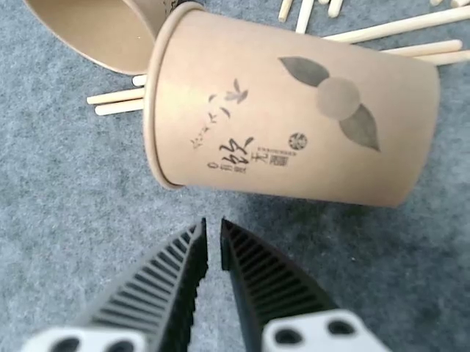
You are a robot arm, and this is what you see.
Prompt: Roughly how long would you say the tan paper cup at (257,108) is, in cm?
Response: approx. 8.0 cm

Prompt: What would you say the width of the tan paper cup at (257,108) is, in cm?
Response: approx. 4.9 cm

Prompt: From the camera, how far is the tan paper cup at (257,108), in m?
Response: approx. 0.091 m

